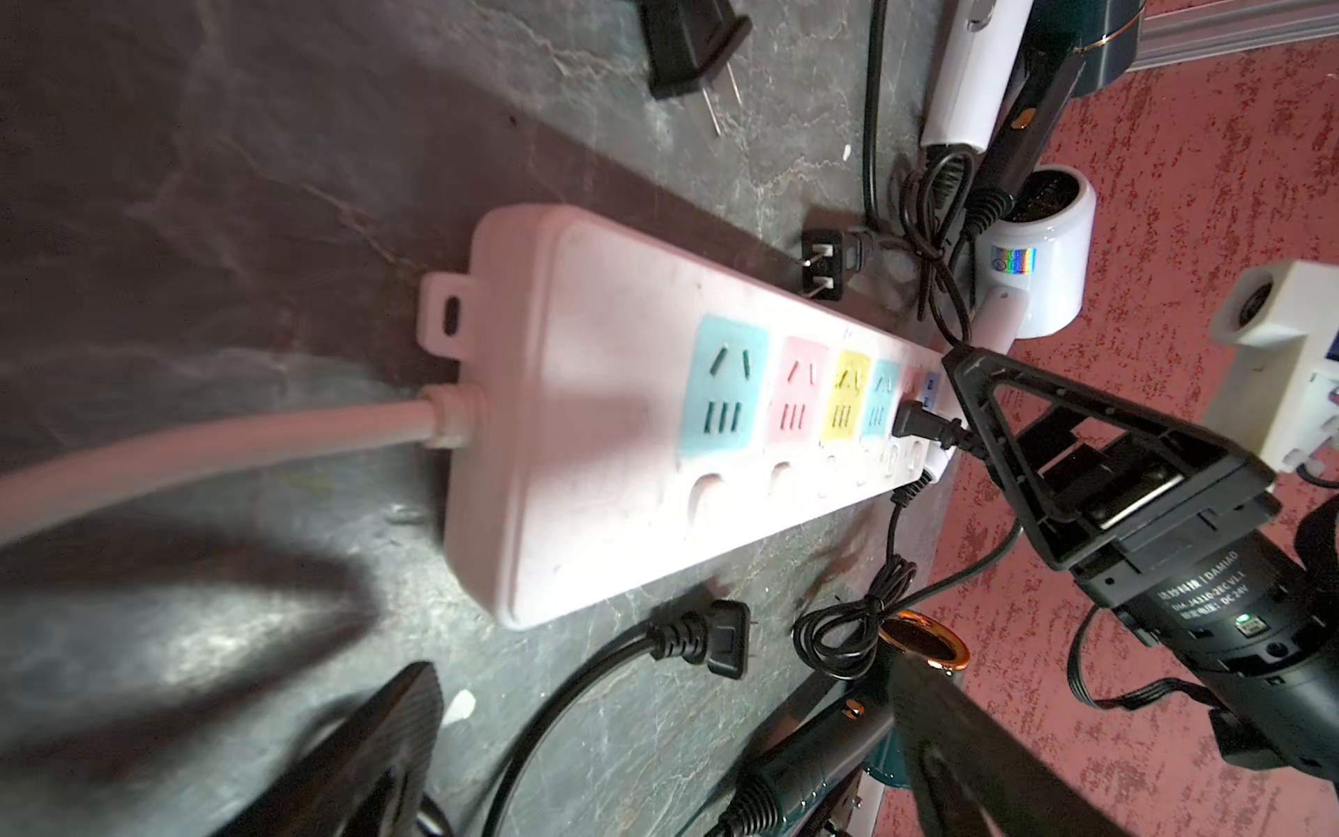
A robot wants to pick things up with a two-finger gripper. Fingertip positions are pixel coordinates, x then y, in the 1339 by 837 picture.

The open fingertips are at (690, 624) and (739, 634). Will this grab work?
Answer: No

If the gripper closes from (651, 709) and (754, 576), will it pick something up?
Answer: Yes

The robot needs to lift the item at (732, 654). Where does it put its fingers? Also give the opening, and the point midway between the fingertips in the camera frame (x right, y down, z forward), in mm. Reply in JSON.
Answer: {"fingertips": [[679, 689], [702, 591]], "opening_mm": 40, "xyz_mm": [11, 86, 191]}

